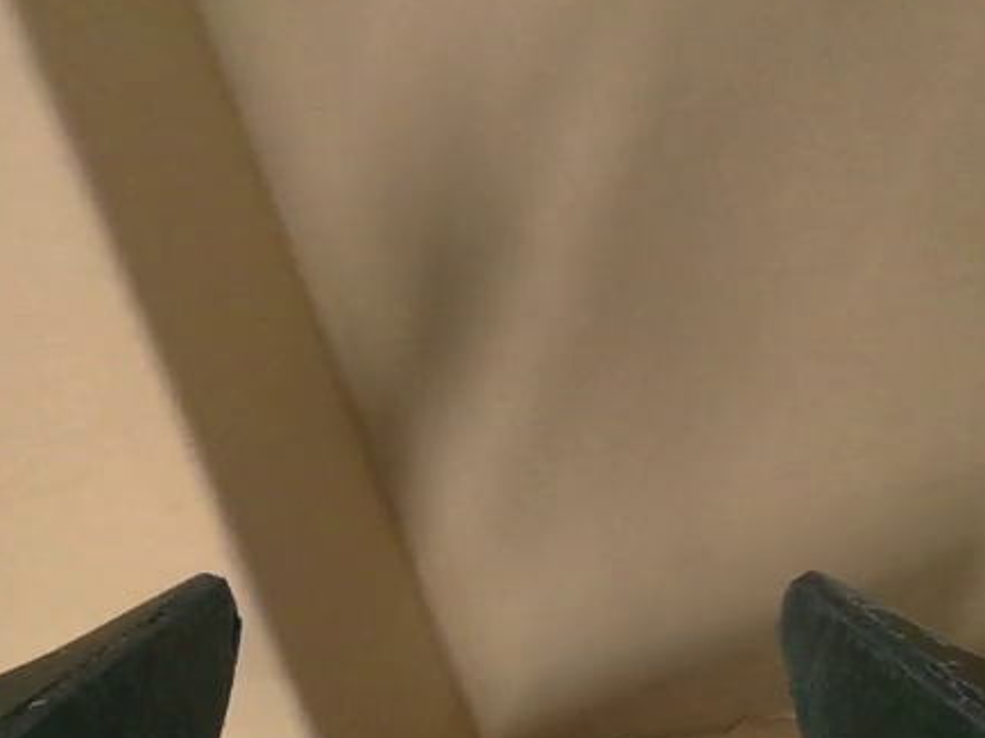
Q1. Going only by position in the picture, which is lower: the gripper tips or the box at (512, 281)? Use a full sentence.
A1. The gripper tips are lower in the picture.

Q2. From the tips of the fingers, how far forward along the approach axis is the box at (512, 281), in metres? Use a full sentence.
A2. The axial distance from the jaws to the box at (512, 281) is 0.091 m.

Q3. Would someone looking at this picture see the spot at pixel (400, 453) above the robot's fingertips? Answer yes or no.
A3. Yes.

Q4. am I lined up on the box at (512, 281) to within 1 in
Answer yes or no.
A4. yes

